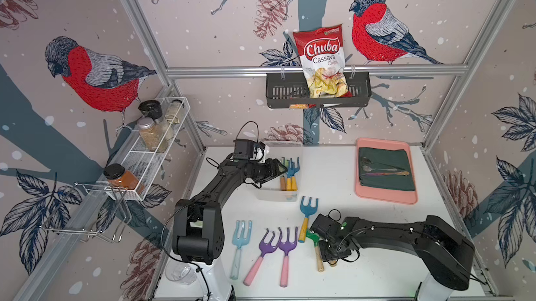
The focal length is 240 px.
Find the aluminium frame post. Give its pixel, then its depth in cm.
(146, 20), 81.5 cm
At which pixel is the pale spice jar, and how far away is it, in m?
(173, 113), 0.858 m
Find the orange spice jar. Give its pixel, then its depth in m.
(116, 175), 0.599 m
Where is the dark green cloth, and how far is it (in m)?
(378, 168), 1.131 m
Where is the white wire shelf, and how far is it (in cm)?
(130, 174), 63.7 cm
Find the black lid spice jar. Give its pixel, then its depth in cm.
(152, 109), 74.0 cm
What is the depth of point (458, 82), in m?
0.98
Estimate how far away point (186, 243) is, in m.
0.50
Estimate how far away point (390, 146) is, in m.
1.23
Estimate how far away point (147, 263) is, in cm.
85.6
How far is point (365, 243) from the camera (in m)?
0.59
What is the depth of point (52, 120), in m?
0.55
